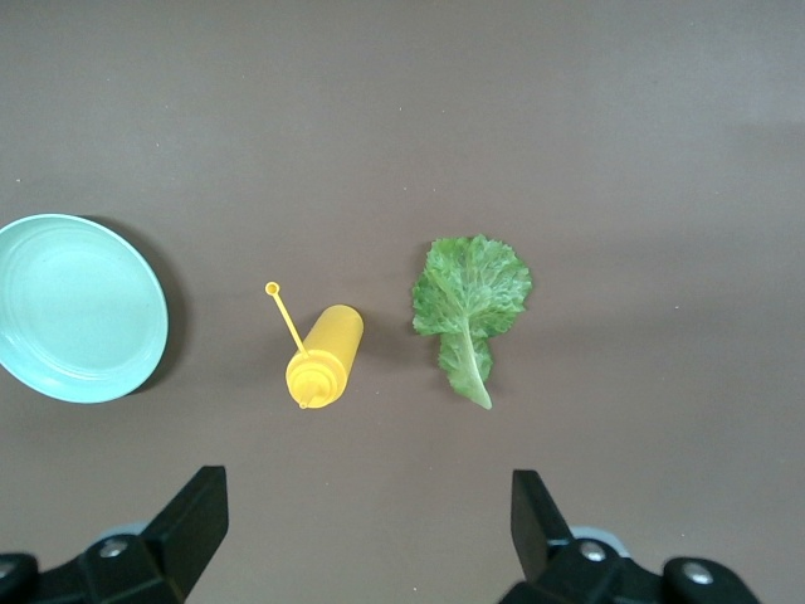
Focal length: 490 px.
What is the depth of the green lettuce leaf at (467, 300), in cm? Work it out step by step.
True size ≈ 13.8 cm
Opposite edges: (444, 368), (489, 239)
Apparent size = sqrt((489 - 444)^2 + (368 - 239)^2) = 137 px
Distance from the camera = focal length * true size / apparent size = 490 * 13.8 / 137 = 49.4 cm
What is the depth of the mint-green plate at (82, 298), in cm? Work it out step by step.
True size ≈ 19.5 cm
Opposite edges: (84, 219), (84, 402)
Apparent size = 402 - 219 = 183 px
Distance from the camera = focal length * true size / apparent size = 490 * 19.5 / 183 = 52.2 cm
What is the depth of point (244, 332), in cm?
51.7
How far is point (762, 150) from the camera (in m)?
0.460
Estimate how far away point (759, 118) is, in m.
0.453
